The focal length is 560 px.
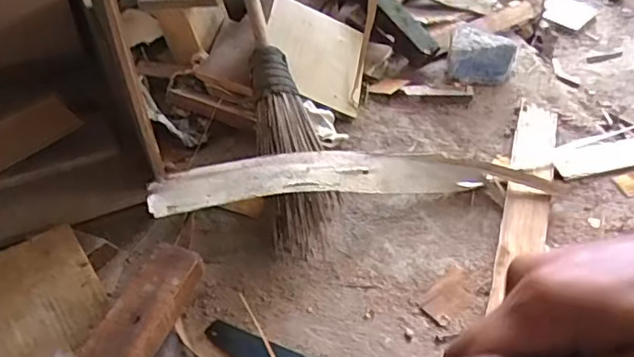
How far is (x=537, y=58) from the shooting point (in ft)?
3.913

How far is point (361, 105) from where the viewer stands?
105.2 cm

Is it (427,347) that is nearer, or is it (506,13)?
(427,347)

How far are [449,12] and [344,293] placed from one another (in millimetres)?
787

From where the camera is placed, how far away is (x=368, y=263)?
0.806 m

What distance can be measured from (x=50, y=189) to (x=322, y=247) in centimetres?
41.5

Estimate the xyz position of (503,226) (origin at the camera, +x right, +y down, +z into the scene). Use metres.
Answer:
(0.282, 0.072, 0.836)

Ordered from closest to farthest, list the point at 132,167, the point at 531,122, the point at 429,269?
the point at 429,269
the point at 132,167
the point at 531,122

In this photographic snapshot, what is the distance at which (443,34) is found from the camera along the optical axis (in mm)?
1201

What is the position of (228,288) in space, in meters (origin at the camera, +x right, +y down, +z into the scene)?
(-0.120, 0.149, 0.770)

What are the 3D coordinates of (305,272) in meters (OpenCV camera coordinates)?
(-0.016, 0.132, 0.794)

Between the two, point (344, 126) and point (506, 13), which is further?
point (506, 13)

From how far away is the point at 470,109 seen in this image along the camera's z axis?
41.08 inches

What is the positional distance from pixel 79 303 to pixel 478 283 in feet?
1.703

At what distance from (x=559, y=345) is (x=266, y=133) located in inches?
27.34

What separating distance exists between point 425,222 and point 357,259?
0.419ft

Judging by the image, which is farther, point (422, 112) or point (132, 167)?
point (422, 112)

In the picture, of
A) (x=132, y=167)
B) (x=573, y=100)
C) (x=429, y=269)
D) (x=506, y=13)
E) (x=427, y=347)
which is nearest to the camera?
(x=427, y=347)

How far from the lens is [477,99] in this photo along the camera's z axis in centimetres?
106.0

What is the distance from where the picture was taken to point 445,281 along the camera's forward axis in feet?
2.538

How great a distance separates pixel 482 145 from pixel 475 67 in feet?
0.605

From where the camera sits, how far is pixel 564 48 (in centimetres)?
128.6

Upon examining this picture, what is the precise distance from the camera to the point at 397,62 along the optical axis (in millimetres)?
1152
